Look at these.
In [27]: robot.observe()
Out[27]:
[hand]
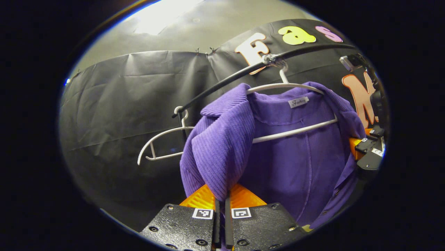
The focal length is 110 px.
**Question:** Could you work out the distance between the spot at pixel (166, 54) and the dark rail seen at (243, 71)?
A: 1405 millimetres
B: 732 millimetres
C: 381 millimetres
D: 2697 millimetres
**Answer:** B

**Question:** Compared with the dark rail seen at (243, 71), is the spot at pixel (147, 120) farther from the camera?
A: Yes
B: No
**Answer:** A

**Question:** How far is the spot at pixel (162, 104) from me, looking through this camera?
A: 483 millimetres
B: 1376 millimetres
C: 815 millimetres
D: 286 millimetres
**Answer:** A

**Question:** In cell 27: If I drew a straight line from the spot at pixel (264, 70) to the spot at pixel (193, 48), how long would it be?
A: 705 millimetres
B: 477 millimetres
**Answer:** A

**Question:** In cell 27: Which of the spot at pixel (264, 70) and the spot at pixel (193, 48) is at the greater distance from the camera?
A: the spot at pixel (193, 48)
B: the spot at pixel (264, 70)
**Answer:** A

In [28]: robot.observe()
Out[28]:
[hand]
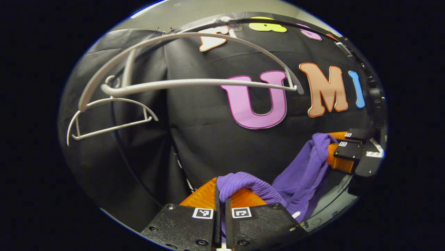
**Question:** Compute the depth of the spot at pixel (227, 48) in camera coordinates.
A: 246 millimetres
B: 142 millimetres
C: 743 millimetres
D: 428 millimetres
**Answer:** D

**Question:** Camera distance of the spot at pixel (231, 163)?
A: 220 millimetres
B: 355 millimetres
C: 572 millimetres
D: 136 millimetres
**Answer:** C

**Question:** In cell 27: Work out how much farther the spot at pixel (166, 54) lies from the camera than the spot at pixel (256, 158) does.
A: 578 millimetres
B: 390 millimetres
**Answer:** B

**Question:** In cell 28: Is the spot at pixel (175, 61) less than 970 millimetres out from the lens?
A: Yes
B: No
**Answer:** A

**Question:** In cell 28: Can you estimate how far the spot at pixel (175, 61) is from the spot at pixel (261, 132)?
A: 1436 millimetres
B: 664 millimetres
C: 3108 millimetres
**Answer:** B

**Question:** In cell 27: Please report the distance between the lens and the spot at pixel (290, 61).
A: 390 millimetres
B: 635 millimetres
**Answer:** A

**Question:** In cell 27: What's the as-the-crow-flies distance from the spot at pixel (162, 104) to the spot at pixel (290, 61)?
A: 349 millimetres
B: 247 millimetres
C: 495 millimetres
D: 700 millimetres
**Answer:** D

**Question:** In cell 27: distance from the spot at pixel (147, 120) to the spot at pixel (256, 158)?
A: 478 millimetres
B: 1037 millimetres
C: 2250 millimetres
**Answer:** A

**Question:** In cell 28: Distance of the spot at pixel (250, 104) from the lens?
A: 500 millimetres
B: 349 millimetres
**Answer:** A

